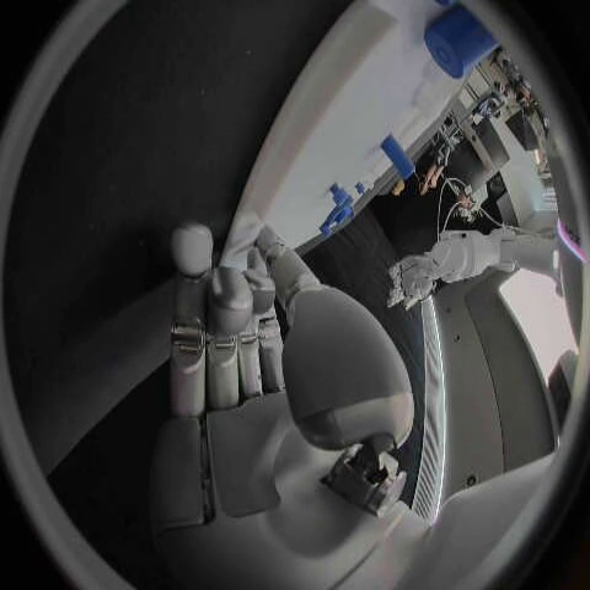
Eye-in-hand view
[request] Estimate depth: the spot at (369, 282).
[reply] Seen from the camera, the spot at (369, 282) lies at a depth of 138 cm.
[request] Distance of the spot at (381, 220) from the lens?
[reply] The spot at (381, 220) has a depth from the camera of 247 cm.
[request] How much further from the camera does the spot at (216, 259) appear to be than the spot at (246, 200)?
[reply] The depth of the spot at (216, 259) exceeds that of the spot at (246, 200) by 4 cm.
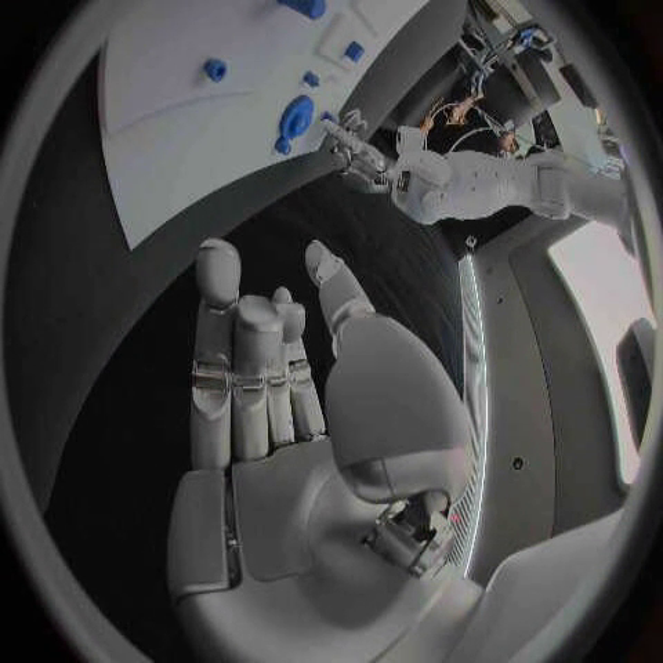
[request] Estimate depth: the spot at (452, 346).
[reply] Seen from the camera, the spot at (452, 346) lies at a depth of 136 cm.
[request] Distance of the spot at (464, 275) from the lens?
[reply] The spot at (464, 275) has a depth from the camera of 208 cm.
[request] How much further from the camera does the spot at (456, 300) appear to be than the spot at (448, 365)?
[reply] The depth of the spot at (456, 300) exceeds that of the spot at (448, 365) by 50 cm.
